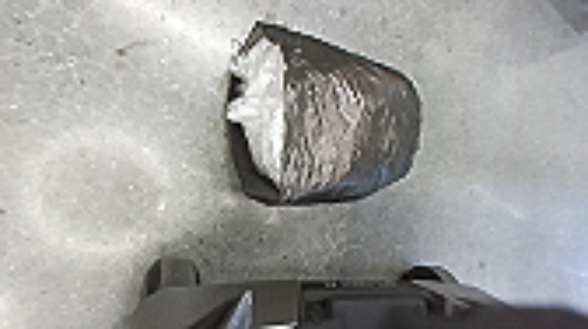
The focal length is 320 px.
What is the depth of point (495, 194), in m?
1.001
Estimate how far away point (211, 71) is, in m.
0.616
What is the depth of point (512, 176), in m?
1.043
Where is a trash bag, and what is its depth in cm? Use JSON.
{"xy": [323, 120], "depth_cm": 47.9}
